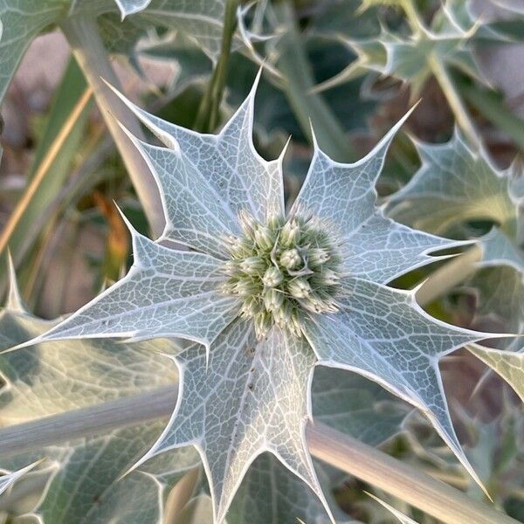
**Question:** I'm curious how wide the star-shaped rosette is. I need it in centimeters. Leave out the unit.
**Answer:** 8.5

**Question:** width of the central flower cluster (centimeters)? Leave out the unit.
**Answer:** 1.9

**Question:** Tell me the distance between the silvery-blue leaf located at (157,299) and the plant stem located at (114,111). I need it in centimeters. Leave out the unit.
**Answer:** 4.5

